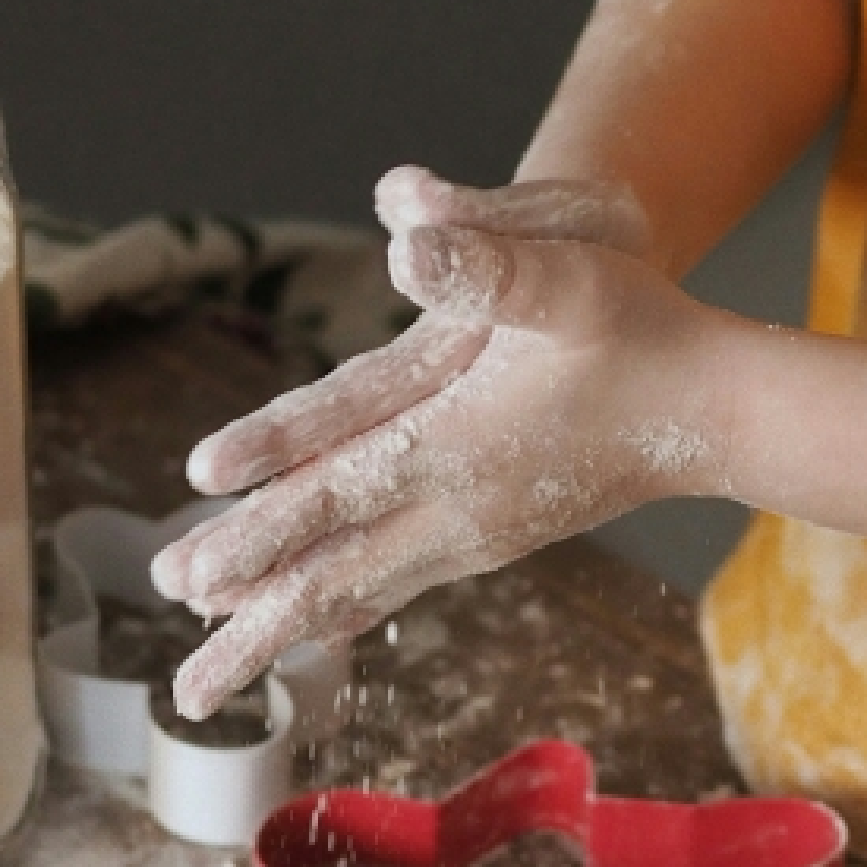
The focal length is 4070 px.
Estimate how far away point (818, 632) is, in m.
0.830
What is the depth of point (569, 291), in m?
0.688
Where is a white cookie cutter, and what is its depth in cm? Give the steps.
Pixel: (124, 707)
Endpoints: (55, 528), (269, 811)
Size in pixels = sqrt((269 - 55)^2 + (811 - 528)^2) = 355 px
Actual size ≈ 7.2 cm
Depth = focal length * actual size / size in pixels = 4070 * 7.2 / 355 = 82.5 cm
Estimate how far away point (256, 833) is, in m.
0.789
